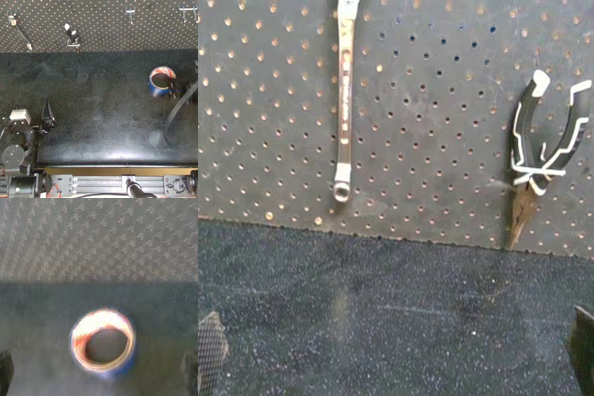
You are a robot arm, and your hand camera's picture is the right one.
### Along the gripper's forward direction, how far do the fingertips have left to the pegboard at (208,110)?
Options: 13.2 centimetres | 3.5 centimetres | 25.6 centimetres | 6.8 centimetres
25.6 centimetres

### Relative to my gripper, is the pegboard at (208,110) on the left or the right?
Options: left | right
left

